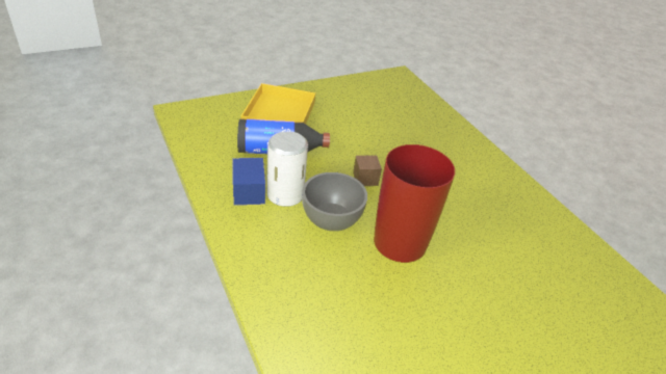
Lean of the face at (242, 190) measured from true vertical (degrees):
0
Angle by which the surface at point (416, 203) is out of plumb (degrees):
1
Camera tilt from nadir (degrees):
49
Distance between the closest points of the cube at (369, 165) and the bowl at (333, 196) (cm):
4.6
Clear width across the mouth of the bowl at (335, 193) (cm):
10.1
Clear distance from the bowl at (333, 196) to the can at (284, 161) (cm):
1.0
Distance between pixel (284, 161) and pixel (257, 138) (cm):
15.6
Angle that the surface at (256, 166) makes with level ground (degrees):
0
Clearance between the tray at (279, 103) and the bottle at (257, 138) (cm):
1.7
